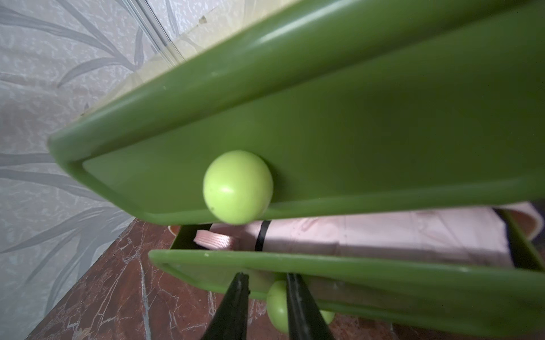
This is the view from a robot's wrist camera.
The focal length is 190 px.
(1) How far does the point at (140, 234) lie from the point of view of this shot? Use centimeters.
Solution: That's 40.4 cm.
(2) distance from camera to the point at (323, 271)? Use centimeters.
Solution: It's 7.8 cm away.
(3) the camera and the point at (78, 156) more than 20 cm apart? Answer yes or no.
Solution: No.
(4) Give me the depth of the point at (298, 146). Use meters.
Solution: Looks like 0.060 m.
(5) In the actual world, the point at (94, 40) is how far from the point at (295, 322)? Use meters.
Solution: Best guess: 0.614 m.
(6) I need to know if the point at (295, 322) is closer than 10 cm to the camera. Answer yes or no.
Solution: Yes.
